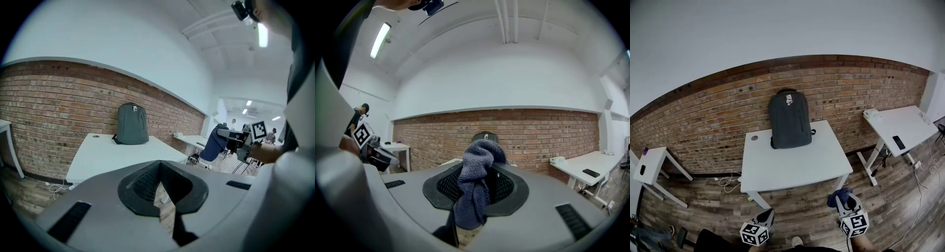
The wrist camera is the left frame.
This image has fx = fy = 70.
Which object has the greater depth, the point at x=133, y=174 or the backpack near x=132, y=125?
=> the backpack near x=132, y=125
Which object has the greater depth, the point at x=142, y=130 or the point at x=106, y=150?
=> the point at x=142, y=130
Which object has the greater depth, the point at x=107, y=114 or the point at x=167, y=156?
=> the point at x=107, y=114
Which object has the greater depth, the point at x=217, y=133 or the point at x=114, y=75?
=> the point at x=114, y=75
Measure the backpack near x=132, y=125 to the point at x=114, y=75, straight line. (Unit: metres)
=> 0.579 m
Kindly provide the distance between the point at x=167, y=156 and the point at x=217, y=133. (Unit: metres)
=> 0.406 m
